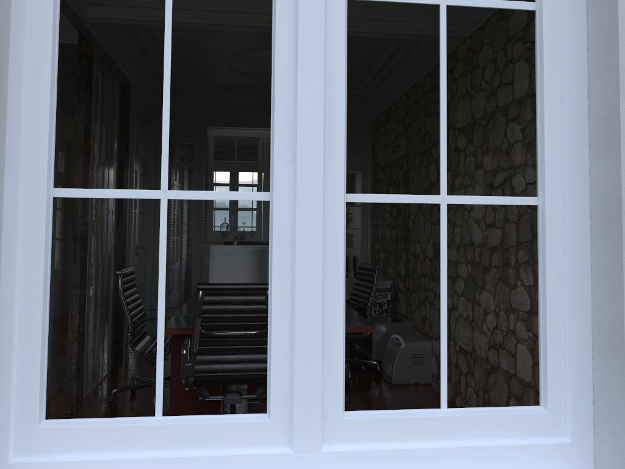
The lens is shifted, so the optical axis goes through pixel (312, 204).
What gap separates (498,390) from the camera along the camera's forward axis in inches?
135

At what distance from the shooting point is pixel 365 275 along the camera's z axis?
5069mm

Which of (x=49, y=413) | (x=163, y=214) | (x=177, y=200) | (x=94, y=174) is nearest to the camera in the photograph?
(x=163, y=214)

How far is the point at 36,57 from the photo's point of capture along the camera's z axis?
4.37 feet

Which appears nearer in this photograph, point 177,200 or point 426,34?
point 426,34

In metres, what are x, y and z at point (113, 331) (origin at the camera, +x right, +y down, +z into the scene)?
(-1.88, 1.21, 5.11)

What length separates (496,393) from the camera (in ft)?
11.4

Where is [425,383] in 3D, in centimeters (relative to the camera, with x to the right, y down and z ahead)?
(98, 155, 469)

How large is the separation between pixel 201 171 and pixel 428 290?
341cm

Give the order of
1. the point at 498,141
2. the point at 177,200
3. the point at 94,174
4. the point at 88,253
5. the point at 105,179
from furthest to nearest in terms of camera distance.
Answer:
the point at 94,174
the point at 177,200
the point at 105,179
the point at 88,253
the point at 498,141

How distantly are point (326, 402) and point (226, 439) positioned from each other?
262 millimetres

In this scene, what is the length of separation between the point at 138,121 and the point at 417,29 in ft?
11.2

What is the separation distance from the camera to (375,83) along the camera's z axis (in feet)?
19.9

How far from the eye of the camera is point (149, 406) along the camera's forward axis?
4.04m

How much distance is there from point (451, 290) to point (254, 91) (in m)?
3.53

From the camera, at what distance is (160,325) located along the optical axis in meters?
1.35

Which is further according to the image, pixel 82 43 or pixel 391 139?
pixel 391 139

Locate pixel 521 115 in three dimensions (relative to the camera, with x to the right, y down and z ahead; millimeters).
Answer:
(1242, -526, 3210)

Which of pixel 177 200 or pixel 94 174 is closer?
pixel 177 200

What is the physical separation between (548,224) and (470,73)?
108 inches

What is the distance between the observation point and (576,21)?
1.49 meters

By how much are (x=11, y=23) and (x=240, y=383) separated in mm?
2361

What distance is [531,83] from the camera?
10.2 ft
